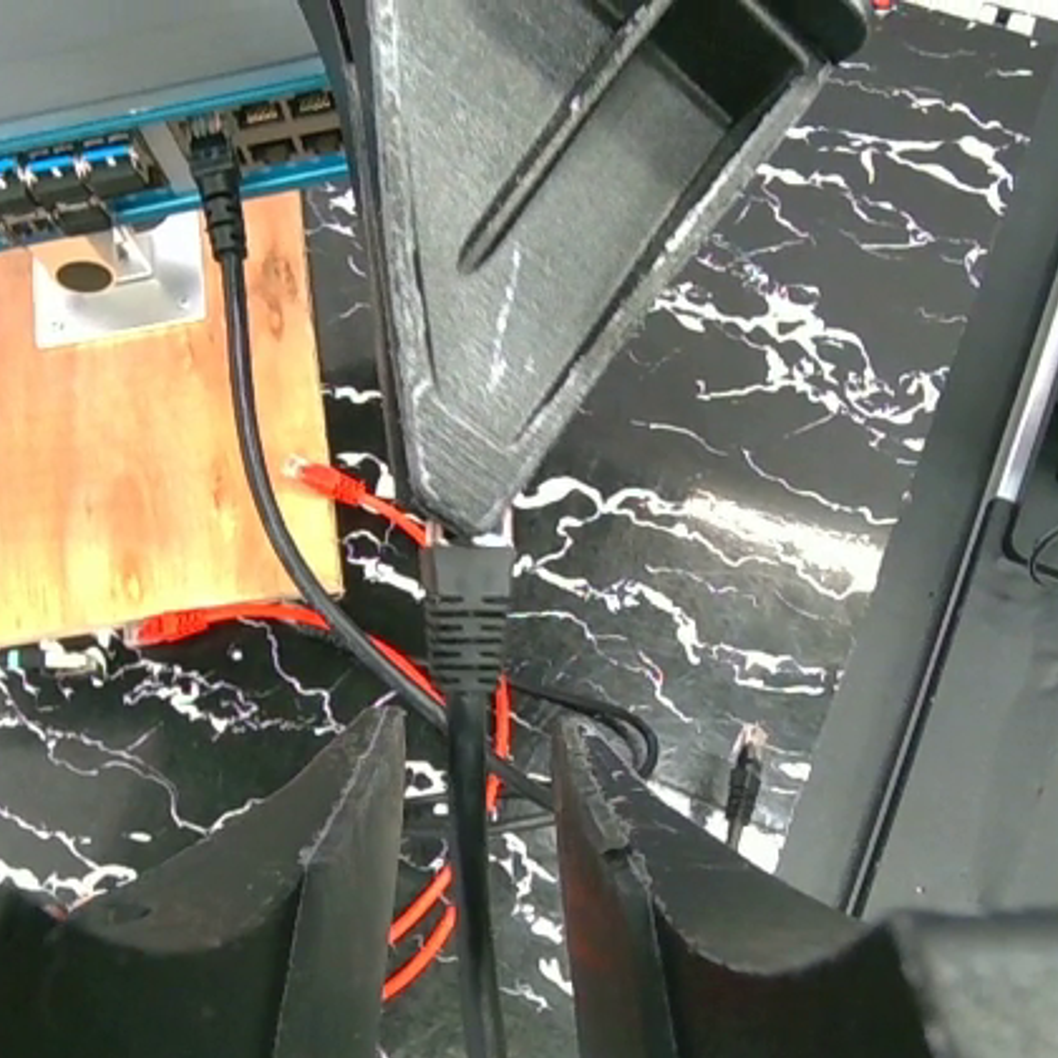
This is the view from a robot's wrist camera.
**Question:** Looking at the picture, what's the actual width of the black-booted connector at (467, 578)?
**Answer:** 1.2 cm

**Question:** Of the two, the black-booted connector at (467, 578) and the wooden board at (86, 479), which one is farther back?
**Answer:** The wooden board

